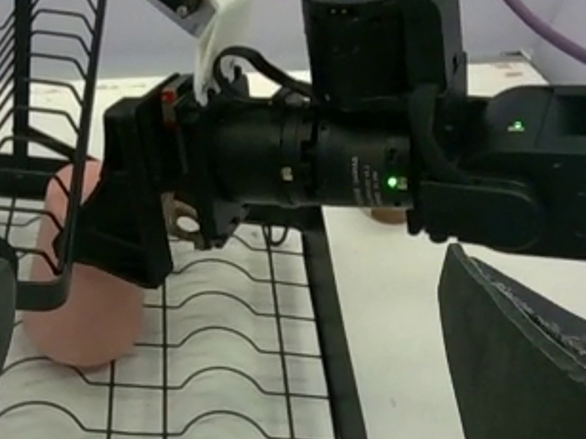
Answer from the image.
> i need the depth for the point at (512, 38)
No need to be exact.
Around 1055 mm
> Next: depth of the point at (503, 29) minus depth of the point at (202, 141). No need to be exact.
Around 658 mm
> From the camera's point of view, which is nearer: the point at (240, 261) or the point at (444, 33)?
The point at (444, 33)
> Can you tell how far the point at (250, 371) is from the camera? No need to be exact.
Around 553 mm
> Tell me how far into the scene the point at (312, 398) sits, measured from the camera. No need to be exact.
Around 554 mm
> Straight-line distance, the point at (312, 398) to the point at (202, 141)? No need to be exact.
Around 255 mm
